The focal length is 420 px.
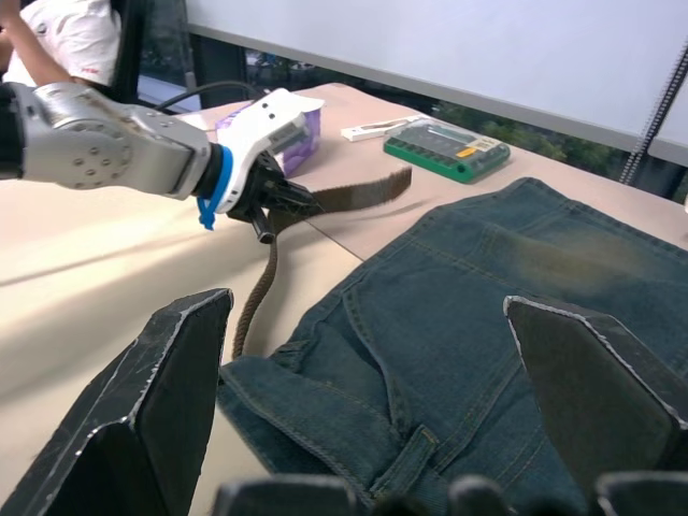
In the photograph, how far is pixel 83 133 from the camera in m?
0.266

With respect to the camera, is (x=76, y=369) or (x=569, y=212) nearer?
(x=76, y=369)

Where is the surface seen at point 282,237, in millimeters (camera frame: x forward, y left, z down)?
(423, 63, -20)

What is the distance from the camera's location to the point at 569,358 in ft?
0.261

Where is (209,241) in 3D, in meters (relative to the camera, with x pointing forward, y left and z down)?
(0.413, 0.134, -0.016)

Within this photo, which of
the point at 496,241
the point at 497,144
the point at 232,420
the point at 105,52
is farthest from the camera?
the point at 105,52

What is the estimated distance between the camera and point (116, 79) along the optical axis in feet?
3.912

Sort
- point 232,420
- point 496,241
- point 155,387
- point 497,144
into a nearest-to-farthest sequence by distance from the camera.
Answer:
point 155,387
point 232,420
point 496,241
point 497,144

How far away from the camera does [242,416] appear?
25.3 cm

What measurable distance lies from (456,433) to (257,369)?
0.129 metres

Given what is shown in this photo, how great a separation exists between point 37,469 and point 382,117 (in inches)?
28.70

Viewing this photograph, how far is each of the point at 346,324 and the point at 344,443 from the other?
10.3 centimetres

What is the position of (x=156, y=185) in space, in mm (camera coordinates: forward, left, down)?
(326, 147, -56)

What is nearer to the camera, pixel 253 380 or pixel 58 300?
pixel 253 380

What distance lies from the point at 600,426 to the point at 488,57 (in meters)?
0.799

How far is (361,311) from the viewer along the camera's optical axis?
0.334 meters

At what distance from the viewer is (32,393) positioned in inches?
10.74

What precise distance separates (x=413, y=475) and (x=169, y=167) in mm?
271

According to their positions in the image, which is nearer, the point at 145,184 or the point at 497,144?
the point at 145,184

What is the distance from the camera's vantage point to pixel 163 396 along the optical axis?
64 mm

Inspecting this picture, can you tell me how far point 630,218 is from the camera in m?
0.465

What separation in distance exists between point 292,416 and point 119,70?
128.6cm

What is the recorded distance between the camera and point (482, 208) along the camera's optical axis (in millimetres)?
470
